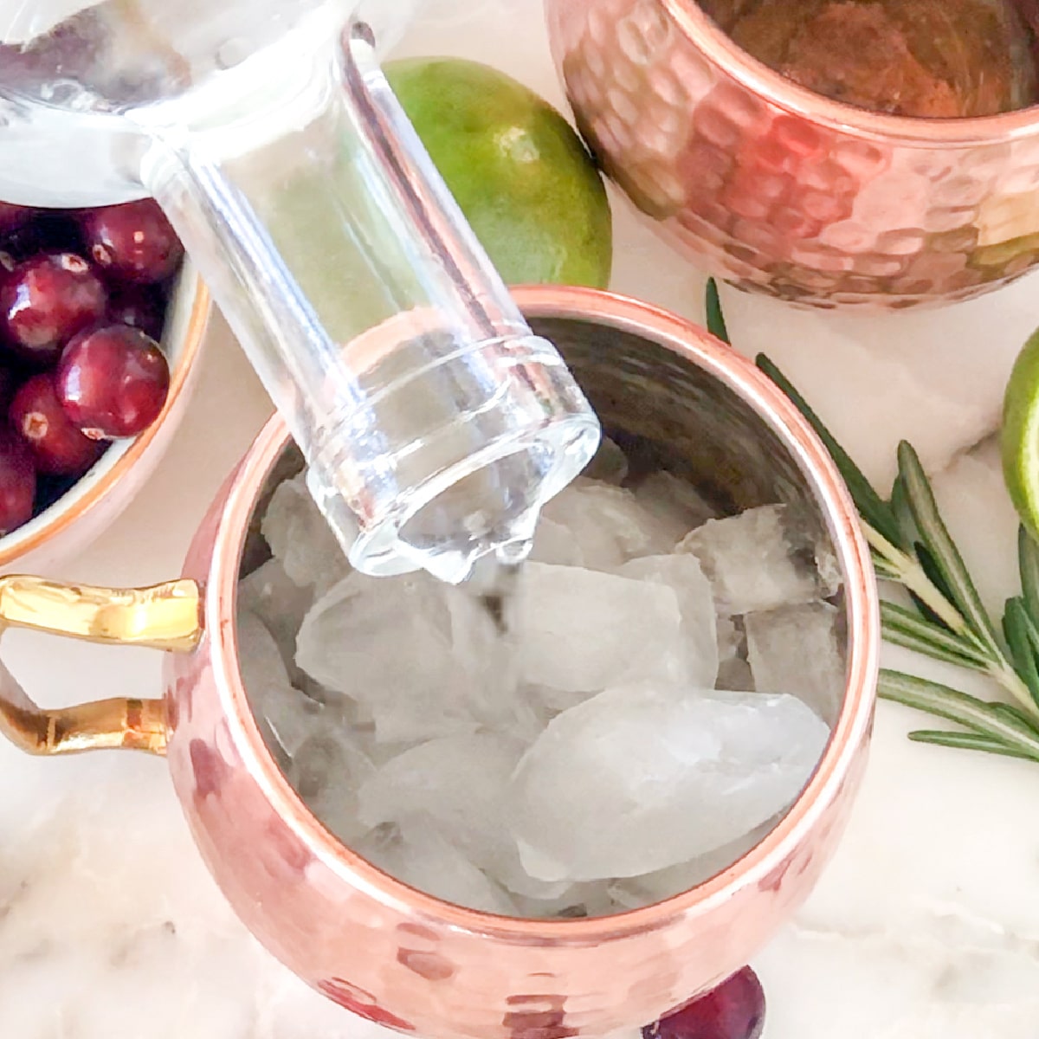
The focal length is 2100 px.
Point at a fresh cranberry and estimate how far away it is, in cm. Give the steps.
Pixel: (112, 381)
Endpoints: (79, 427), (146, 336)
Apparent size = √((146 − 79)² + (427 − 336)²) = 113 px
Real size ≈ 1.6 cm
Distance from the camera = focal length × real size / apparent size = 2100 × 1.6 / 113 = 29.7 cm
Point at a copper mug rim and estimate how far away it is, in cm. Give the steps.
Pixel: (842, 727)
Endpoints: (261, 784), (853, 509)
Apparent size = √((853 − 261)² + (784 − 509)²) = 653 px
Real size ≈ 7.9 cm
Distance from the camera = focal length × real size / apparent size = 2100 × 7.9 / 653 = 25.4 cm
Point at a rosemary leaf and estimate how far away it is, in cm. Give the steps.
Pixel: (942, 546)
Endpoints: (899, 445), (997, 653)
Apparent size = √((997 − 899)² + (653 − 445)²) = 230 px
Real size ≈ 3.7 cm
Distance from the camera = focal length × real size / apparent size = 2100 × 3.7 / 230 = 33.8 cm
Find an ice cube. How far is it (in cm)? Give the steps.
Pixel: (658, 779)
Endpoints: (511, 822), (826, 729)
Apparent size = √((826 − 511)² + (822 − 729)²) = 328 px
Real size ≈ 4.2 cm
Distance from the camera = focal length × real size / apparent size = 2100 × 4.2 / 328 = 26.9 cm
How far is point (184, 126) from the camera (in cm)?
25.1
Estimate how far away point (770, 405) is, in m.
0.265
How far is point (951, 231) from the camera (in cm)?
29.1
